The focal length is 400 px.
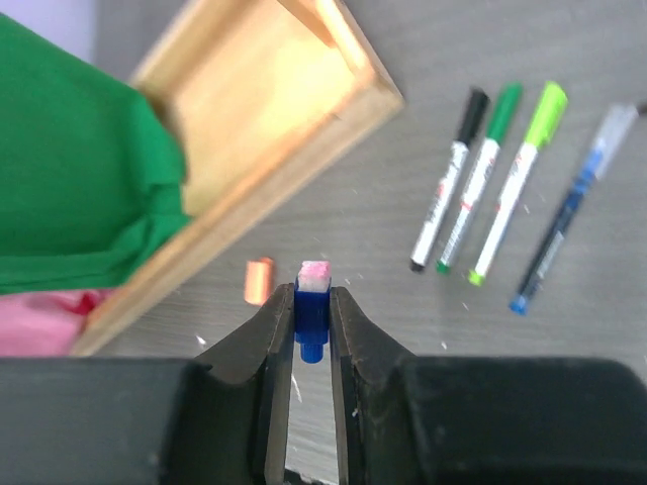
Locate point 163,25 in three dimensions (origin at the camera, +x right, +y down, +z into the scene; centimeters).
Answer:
(-21.4, -30.5, 54.2)

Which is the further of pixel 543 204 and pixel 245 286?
pixel 245 286

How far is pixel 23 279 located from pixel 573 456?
41.9 centimetres

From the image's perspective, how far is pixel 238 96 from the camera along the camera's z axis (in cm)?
43.5

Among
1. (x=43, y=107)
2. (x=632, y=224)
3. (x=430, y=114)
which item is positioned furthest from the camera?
(x=43, y=107)

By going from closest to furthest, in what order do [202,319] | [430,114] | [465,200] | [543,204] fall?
[543,204] → [465,200] → [430,114] → [202,319]

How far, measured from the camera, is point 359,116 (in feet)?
1.038

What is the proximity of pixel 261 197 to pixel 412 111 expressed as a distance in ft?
0.500

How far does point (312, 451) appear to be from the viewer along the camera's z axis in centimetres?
34.7

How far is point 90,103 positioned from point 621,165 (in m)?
0.462

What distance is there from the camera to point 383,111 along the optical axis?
0.324 m

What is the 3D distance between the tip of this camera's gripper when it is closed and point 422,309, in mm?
178

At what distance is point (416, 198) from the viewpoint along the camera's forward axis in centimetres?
31.5

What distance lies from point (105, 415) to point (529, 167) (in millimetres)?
290

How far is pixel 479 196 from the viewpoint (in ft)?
0.932

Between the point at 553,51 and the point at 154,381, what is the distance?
32.8 centimetres

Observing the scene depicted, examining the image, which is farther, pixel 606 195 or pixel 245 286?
pixel 245 286

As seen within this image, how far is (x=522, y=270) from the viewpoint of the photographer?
26.8cm

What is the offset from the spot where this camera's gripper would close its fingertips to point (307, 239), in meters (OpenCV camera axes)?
(-0.007, -0.024, 0.222)

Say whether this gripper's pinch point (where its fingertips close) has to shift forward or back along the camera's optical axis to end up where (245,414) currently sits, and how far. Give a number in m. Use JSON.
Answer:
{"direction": "back", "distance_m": 0.100}

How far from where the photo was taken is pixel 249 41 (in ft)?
1.422

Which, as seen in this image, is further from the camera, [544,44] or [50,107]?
[50,107]

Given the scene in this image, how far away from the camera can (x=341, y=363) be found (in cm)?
7.9

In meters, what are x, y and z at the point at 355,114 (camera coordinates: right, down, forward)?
(0.029, -0.105, 0.313)

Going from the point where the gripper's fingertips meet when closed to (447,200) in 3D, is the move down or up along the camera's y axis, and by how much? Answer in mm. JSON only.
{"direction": "up", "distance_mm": 52}

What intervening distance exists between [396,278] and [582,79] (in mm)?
185

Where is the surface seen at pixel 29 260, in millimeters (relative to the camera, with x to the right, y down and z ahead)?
(-254, 12, 346)
